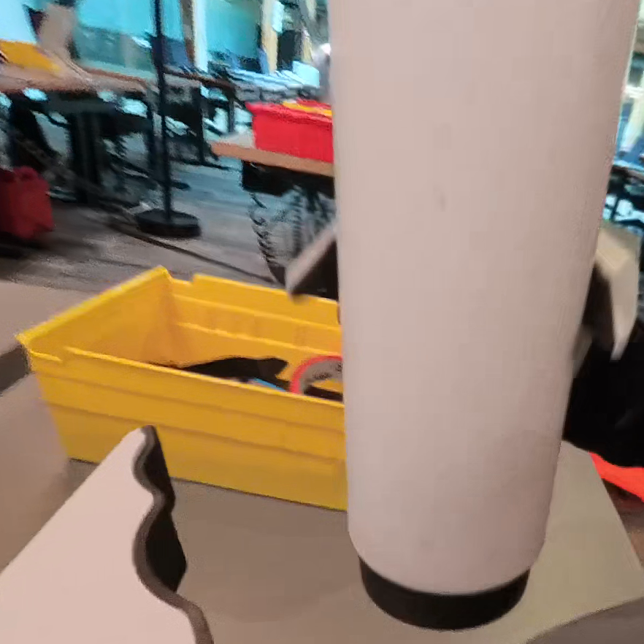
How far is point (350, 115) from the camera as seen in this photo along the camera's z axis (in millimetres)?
150

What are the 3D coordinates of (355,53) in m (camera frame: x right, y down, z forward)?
(0.009, -0.055, 0.145)

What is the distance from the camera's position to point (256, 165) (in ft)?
6.42

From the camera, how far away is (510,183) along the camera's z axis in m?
0.13

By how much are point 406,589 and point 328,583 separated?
230 mm

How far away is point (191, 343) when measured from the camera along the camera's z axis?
66.0 centimetres

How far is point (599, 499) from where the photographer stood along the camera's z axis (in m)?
0.49

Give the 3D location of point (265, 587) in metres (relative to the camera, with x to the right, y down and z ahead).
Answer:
(-0.039, 0.177, 0.377)

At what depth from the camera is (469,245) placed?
0.453 ft

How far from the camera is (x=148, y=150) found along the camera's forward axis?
5.19m

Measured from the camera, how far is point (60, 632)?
77 mm

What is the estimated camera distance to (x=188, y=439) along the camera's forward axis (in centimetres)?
46.3

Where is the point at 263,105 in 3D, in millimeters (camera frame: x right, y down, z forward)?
(-129, -546, 1839)
